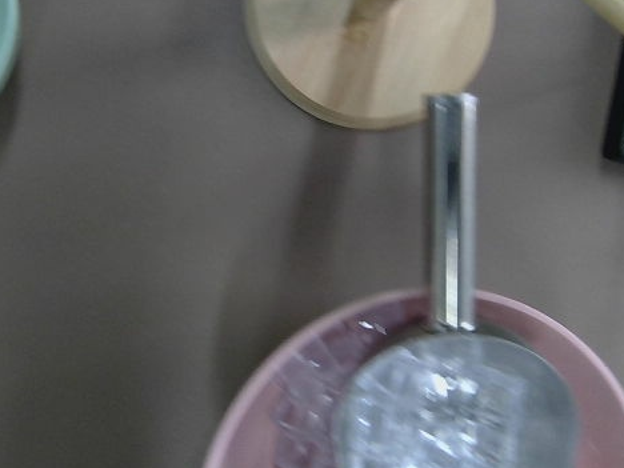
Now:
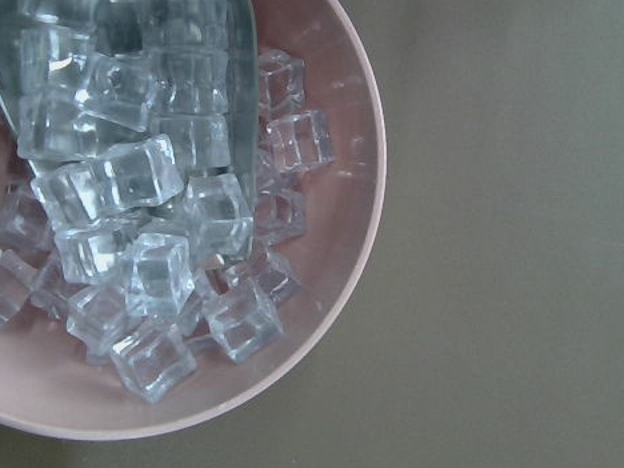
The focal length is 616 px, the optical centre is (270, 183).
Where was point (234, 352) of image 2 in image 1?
out of view
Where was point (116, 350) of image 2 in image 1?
out of view
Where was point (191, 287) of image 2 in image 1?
out of view
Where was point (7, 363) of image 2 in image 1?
out of view
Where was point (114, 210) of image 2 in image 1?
out of view
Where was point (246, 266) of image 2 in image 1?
out of view
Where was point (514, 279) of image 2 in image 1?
out of view
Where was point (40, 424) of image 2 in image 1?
out of view
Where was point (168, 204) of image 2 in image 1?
out of view
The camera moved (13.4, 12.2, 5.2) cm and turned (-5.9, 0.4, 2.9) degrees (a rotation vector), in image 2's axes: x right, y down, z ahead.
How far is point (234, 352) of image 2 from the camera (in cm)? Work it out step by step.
In image 1: out of view, so can't triangulate
Depth by eye ≈ 24.5 cm
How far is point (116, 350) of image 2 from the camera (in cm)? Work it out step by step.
In image 1: out of view, so can't triangulate
Depth by eye ≈ 24.0 cm
